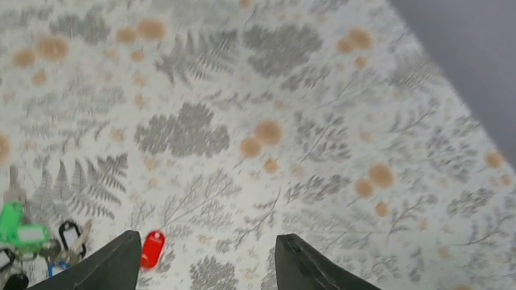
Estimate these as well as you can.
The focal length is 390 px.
Prompt: In the picture, if the red-tagged key at x=154, y=242 slid a little to the left, would the sideways gap between the red-tagged key at x=154, y=242 and the small silvery key at x=64, y=257 widen?
Response: no

Prompt: If the gripper must move toward the red-tagged key at x=154, y=242, should it shift right or left in this view?
Response: left

Prompt: To tow the small silvery key at x=64, y=257 further from the centre of the photo, which side of it should the rope be tied to, right or left?
Response: left

